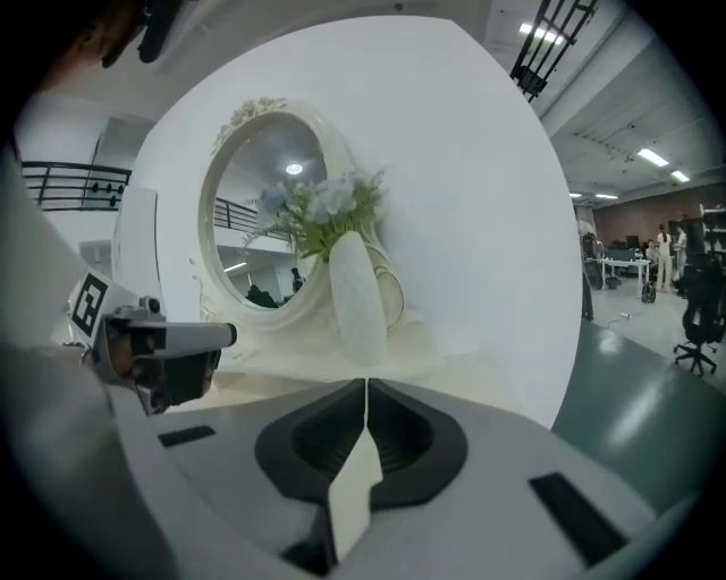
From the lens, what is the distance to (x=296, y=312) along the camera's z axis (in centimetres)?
36.8

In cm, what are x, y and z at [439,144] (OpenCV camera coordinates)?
(16.0, -32.1, 28.6)

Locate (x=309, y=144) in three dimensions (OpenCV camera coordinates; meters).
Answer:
(-0.146, -0.381, 0.347)

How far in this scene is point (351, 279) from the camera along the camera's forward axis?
0.236 meters

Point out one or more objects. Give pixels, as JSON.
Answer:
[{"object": "oval mirror", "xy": [266, 215]}]

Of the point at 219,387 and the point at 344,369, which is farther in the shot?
the point at 219,387

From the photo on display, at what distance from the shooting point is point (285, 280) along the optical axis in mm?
405

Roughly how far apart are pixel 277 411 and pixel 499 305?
0.419 meters

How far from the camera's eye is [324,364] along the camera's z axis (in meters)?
0.282

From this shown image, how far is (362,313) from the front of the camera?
232 mm

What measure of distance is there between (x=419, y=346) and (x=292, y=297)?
11.93 inches

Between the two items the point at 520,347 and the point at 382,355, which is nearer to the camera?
the point at 382,355

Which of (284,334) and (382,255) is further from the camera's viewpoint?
(284,334)

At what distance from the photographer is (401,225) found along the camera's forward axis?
330 mm

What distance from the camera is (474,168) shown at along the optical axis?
11.13 inches

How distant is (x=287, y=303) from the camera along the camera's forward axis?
371 millimetres

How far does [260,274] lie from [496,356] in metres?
0.634

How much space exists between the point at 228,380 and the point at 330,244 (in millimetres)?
480
